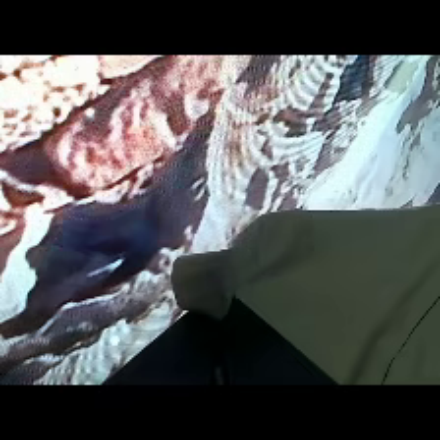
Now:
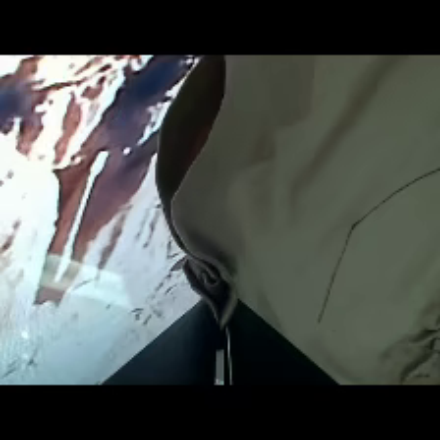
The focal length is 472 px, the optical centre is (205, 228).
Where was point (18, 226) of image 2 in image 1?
out of view
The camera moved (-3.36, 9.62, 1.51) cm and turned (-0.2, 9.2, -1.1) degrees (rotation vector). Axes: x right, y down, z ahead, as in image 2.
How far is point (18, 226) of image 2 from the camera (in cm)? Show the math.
In image 1: out of view, so can't triangulate
Depth by eye ≈ 16.2 cm
